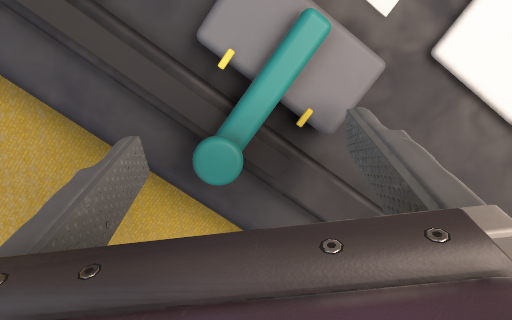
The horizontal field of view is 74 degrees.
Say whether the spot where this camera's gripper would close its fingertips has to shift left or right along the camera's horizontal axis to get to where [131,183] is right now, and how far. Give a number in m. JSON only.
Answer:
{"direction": "left", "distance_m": 0.054}

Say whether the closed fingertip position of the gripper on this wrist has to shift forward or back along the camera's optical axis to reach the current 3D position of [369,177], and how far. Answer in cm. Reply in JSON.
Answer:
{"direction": "back", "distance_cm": 4.0}

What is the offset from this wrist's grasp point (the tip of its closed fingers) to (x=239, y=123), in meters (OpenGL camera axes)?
(-0.003, 0.011, -0.001)

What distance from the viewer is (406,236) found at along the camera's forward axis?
0.068 meters

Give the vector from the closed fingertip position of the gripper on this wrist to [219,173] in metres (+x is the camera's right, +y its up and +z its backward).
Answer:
(-0.013, -0.017, 0.000)

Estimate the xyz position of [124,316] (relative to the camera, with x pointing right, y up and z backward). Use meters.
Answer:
(-0.023, -0.027, -0.058)

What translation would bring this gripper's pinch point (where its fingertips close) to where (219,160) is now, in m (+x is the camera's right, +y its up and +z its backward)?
(-0.013, -0.010, 0.002)

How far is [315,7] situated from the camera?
185mm

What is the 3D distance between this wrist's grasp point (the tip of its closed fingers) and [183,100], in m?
0.045

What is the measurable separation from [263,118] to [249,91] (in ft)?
0.054

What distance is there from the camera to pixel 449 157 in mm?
232

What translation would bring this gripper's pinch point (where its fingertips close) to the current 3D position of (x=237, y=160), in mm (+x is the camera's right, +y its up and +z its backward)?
(-3, -10, 1)

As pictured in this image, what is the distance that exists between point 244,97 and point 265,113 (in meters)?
0.014

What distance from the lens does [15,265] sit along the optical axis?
76mm

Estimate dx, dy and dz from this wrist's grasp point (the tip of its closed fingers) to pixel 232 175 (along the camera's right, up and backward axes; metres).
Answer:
(-0.006, -0.018, -0.001)

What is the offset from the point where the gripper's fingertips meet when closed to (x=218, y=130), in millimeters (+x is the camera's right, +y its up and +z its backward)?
(-15, 7, -7)

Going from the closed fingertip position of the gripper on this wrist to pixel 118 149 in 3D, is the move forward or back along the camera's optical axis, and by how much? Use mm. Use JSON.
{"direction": "back", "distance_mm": 19}

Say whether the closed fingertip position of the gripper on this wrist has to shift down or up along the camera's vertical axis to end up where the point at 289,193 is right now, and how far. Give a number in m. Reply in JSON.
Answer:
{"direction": "down", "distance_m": 0.031}

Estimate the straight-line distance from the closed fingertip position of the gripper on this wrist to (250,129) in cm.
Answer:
0.9

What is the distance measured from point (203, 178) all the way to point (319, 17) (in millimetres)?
104
